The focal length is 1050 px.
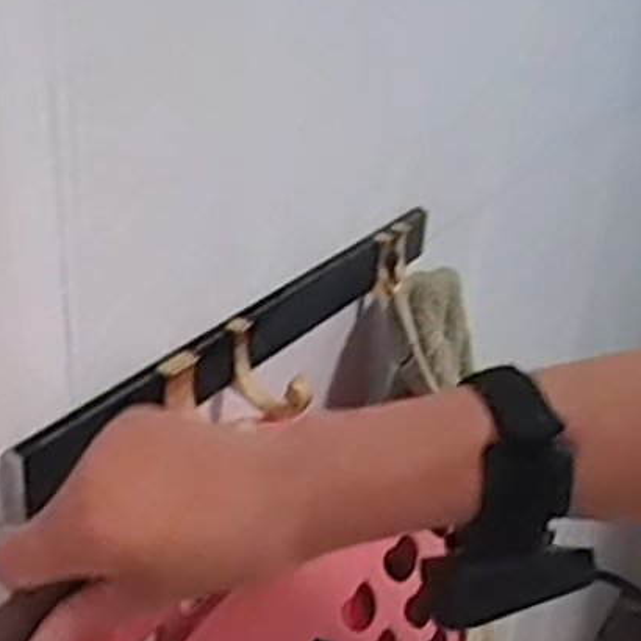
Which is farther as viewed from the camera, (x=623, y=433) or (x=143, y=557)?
(x=623, y=433)

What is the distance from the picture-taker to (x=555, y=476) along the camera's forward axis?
0.401 metres

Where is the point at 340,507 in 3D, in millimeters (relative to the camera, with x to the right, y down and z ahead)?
(7, 71, 396)

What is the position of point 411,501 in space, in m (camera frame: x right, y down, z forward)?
(0.035, 0.070, 0.402)

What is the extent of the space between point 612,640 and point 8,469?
166.5cm

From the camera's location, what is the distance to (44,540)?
0.387 m

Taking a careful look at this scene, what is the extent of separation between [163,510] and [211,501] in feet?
0.060

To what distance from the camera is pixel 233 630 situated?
508 millimetres

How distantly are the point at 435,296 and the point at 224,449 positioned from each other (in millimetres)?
279

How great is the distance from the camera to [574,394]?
16.75 inches

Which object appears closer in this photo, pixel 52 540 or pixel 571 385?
pixel 52 540

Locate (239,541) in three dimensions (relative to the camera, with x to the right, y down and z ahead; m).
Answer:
(-0.030, 0.082, 0.389)

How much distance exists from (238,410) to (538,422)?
20.2cm

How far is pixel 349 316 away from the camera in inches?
26.14

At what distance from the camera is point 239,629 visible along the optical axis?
50.9cm

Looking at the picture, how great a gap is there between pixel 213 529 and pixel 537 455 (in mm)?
126

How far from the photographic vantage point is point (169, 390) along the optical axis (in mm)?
502

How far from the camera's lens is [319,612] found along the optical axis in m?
0.550

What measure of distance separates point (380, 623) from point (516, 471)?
0.663 feet

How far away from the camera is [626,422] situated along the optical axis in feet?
1.379
